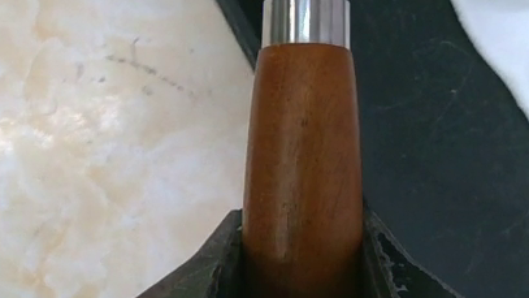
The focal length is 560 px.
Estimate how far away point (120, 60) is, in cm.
20.0
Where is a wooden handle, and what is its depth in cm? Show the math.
Position in the image: (303, 173)
Endpoints: (243, 240), (361, 240)
Span in the image = 361 - 243 = 118 px
True span ≈ 2.4 cm
Distance from the camera = focal length × true span / span in the image = 560 × 2.4 / 118 = 11.4 cm
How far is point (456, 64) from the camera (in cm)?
22.6
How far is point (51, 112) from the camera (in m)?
0.202
